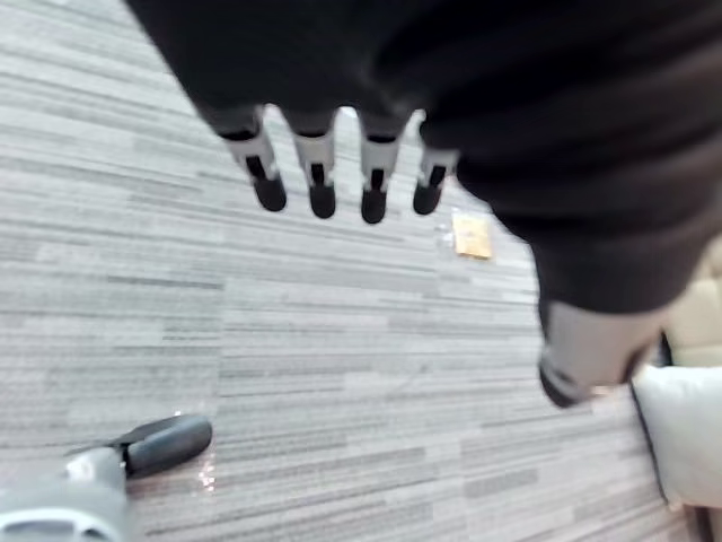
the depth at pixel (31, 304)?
484 mm
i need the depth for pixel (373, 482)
612 mm
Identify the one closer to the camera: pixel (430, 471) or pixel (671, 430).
pixel (430, 471)
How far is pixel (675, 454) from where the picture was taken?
939 mm
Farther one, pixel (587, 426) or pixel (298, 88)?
pixel (587, 426)
